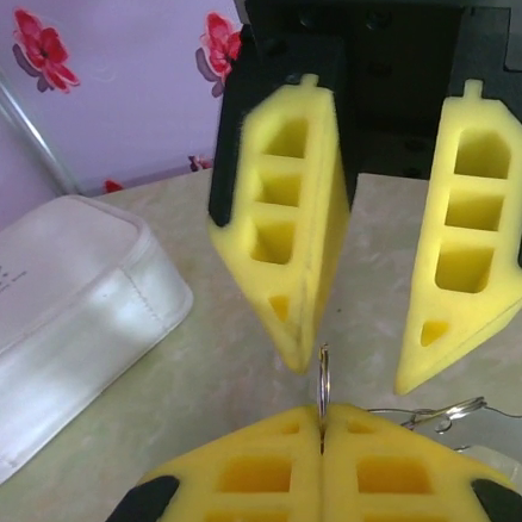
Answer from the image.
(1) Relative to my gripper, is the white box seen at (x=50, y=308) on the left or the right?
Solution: left
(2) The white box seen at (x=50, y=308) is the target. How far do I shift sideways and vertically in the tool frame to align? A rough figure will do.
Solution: left 0.22 m, then down 0.15 m
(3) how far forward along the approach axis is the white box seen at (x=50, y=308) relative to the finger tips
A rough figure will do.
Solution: 0.23 m
